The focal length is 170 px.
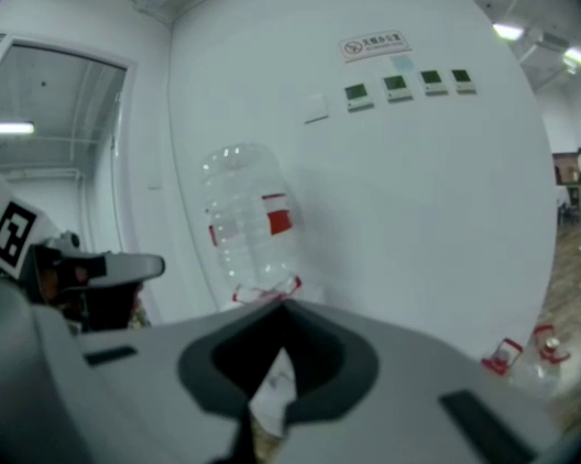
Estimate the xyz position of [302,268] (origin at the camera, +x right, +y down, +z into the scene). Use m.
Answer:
(0.044, 0.141, 0.626)

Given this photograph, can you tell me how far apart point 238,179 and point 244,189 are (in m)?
0.030

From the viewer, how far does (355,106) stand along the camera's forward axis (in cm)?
44.1

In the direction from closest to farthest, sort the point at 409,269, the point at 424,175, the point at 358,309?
the point at 424,175, the point at 409,269, the point at 358,309

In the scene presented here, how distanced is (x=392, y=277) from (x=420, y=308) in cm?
16.7

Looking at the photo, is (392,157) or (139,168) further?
(139,168)

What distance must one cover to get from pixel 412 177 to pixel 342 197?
0.744 feet

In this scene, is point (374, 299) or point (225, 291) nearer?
point (374, 299)

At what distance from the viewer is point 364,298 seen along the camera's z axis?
553 mm

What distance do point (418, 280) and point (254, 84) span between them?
38.94 inches

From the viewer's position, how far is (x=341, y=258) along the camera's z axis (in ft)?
1.842

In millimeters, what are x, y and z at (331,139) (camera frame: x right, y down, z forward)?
(141, -307, 497)

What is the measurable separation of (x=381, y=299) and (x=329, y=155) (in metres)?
0.527

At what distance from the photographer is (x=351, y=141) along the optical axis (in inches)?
18.70

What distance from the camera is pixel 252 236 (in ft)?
1.284

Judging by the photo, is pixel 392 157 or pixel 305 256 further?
pixel 305 256

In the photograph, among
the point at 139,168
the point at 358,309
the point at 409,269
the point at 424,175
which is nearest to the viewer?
the point at 424,175

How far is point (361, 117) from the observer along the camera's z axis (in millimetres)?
445

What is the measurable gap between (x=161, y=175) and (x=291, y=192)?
3.046ft

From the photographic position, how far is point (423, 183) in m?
0.419

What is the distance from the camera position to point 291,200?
1.946 feet

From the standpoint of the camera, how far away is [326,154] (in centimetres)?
51.4

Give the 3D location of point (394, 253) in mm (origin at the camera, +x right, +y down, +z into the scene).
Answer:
(335, 72, 490)
